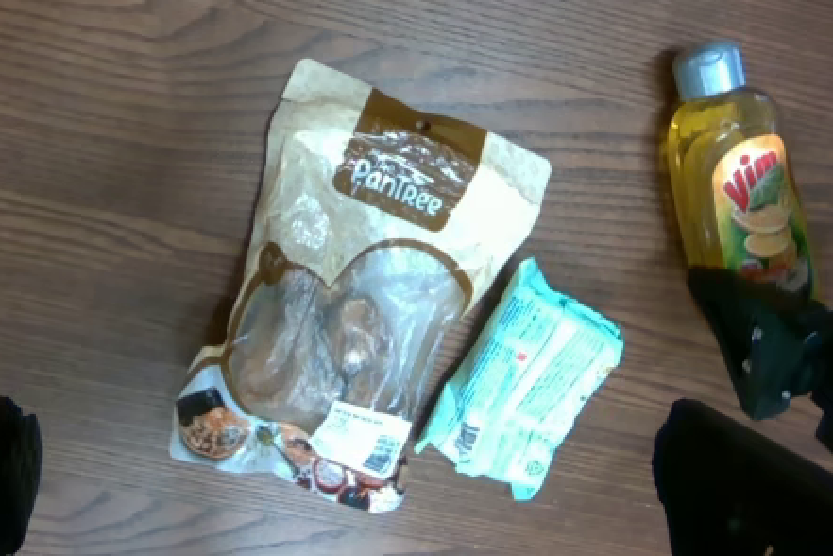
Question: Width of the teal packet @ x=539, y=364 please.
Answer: About 70 mm, judging by the image.

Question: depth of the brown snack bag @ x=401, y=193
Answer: Depth: 337 mm.

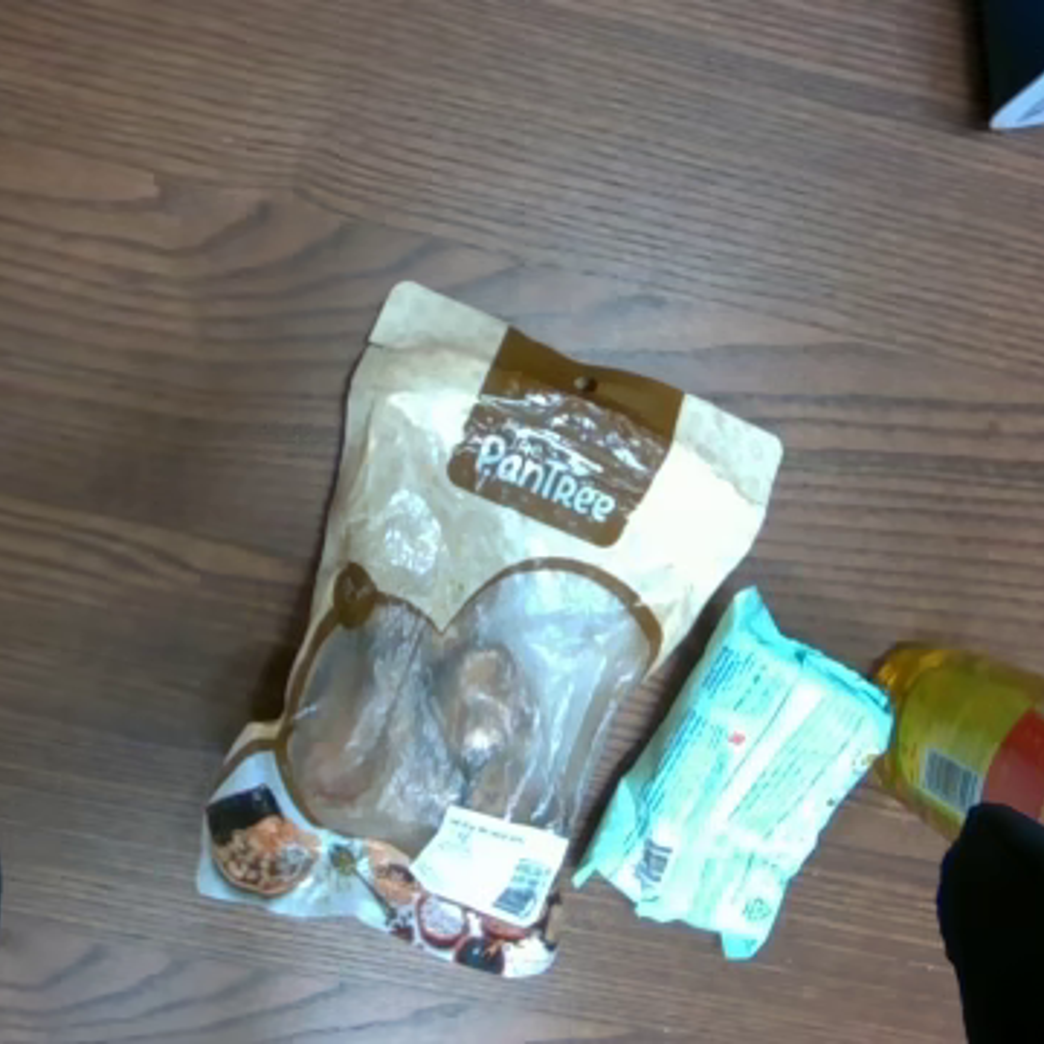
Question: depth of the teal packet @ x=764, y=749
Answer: Depth: 339 mm.

